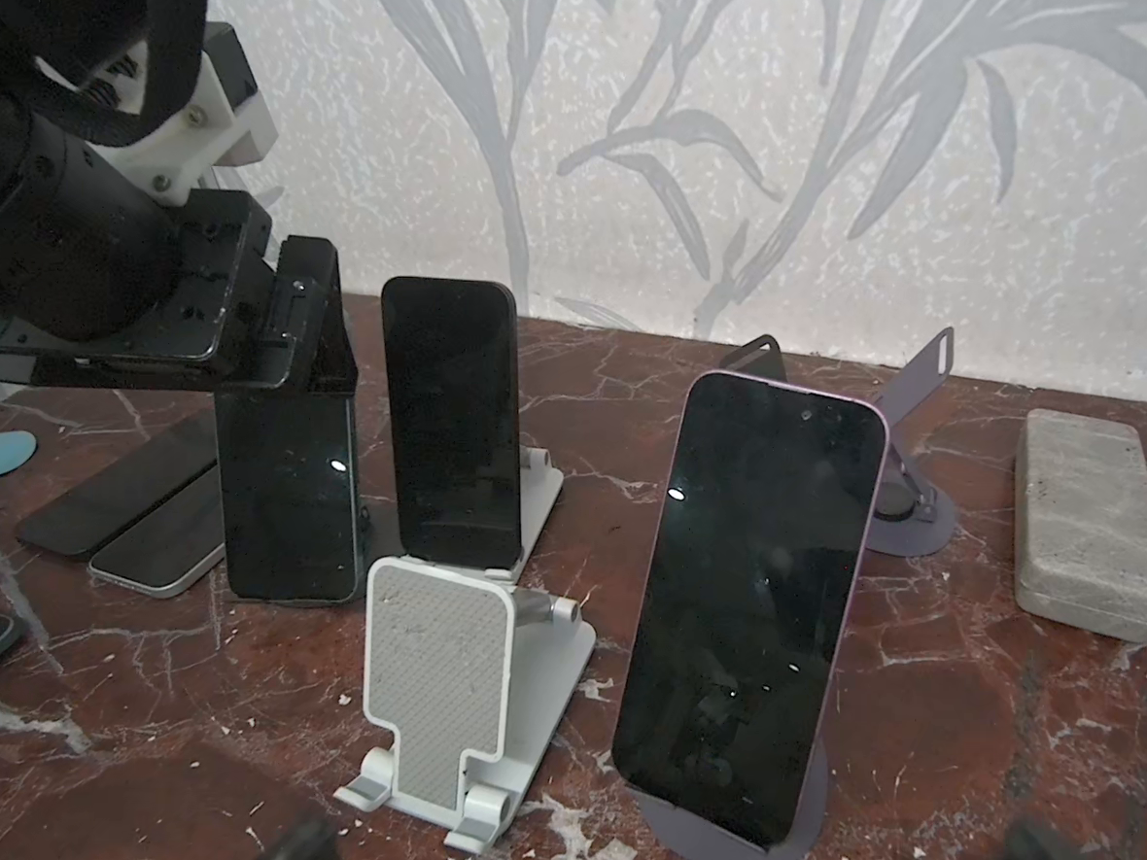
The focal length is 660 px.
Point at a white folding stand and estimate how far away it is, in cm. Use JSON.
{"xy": [480, 649], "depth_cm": 24.9}
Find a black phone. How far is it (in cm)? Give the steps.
Position in the image: (765, 515)
Endpoints: (699, 817), (793, 387)
Span in the image = √((793 - 699)² + (817 - 387)²) = 440 px
Actual span ≈ 14.4 cm
Depth = focal length · actual span / span in the image = 660 · 14.4 / 440 = 21.6 cm
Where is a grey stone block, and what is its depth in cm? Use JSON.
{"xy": [1089, 535], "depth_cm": 35.3}
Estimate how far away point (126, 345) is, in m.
0.233
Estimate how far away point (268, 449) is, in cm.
33.8
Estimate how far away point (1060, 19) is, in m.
0.456
